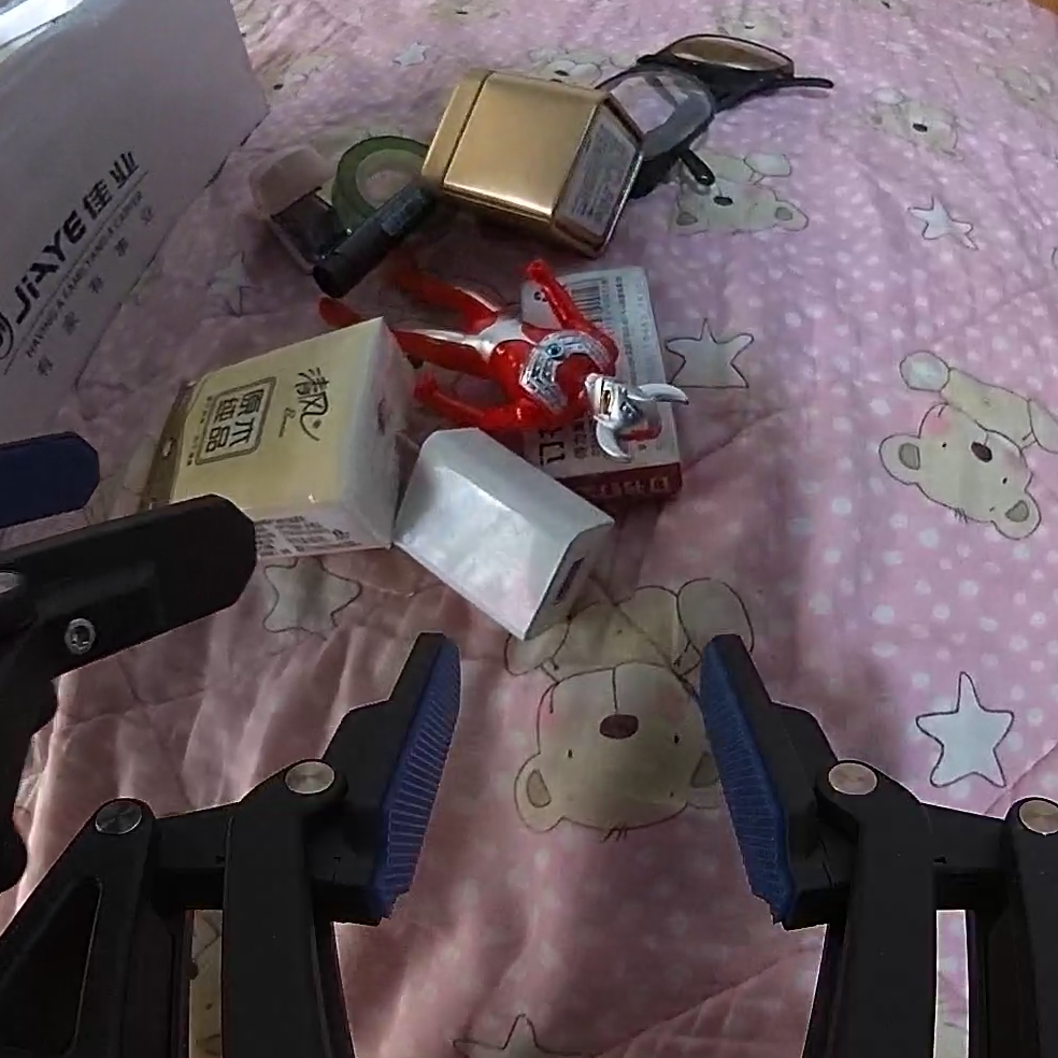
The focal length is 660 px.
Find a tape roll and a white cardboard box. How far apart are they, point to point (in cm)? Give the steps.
Tape roll: at (375, 157), depth ≈ 21.9 cm
White cardboard box: at (483, 520), depth ≈ 14.1 cm
Offset across the image ≈ 14.0 cm
Depth offset = 21.9 - 14.1 = 7.8 cm
Total distance = sqrt(offset across the image^2 + depth offset^2) = sqrt(14.0^2 + 7.8^2) = 16.0 cm
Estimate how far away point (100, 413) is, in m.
0.199
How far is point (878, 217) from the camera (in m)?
0.216
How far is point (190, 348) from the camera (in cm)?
20.4
